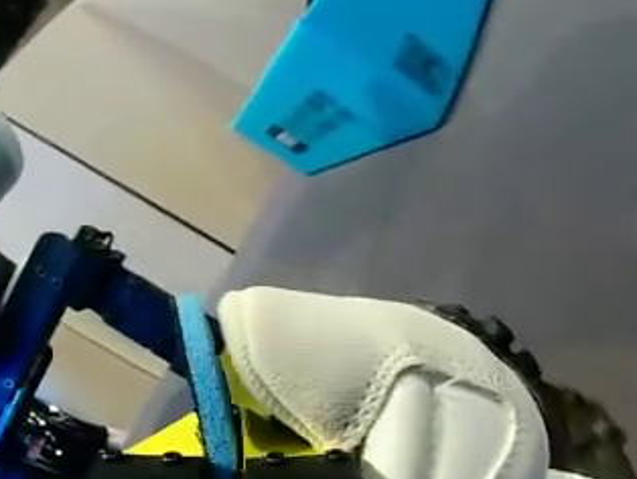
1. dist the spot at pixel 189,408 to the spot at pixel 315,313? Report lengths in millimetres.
502 millimetres
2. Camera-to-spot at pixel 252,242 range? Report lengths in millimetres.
768 millimetres
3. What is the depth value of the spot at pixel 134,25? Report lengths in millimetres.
1623 millimetres
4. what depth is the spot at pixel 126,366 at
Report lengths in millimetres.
1716 millimetres
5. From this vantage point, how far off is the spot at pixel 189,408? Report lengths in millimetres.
519 millimetres
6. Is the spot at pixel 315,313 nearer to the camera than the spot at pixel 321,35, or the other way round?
the spot at pixel 315,313
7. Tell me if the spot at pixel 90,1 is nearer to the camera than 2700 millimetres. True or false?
true
